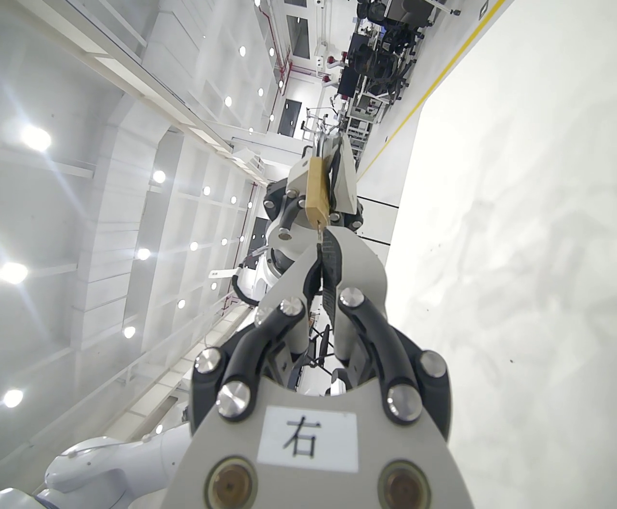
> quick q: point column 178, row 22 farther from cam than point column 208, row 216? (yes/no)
No.
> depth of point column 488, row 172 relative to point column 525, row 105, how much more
Point column 488, row 172 sits 0.05 m further back.
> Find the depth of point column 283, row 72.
Around 6.37 m.
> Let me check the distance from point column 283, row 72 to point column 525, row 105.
approx 7.80 m
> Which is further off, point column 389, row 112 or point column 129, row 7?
That's point column 389, row 112.
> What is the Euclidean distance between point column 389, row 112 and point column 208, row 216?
approx 4.65 m
